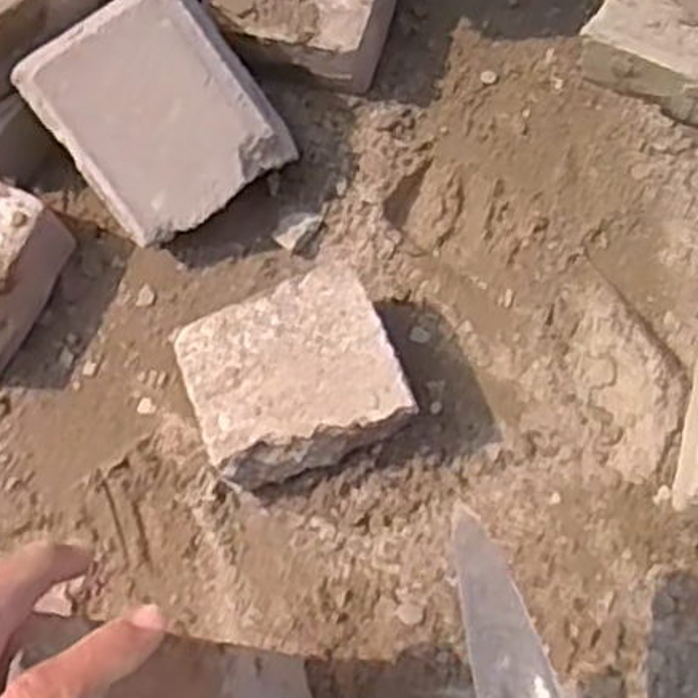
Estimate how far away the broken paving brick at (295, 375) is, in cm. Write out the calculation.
Edges: (199, 432), (394, 347)
Physical size ≈ 11.9 cm
Size in the image = √((394 − 199)² + (432 − 347)²) = 213 px
Focal length ≈ 990 px
Depth = focal length × physical size ÷ size in the image = 990 × 11.9 ÷ 213 = 55.3 cm
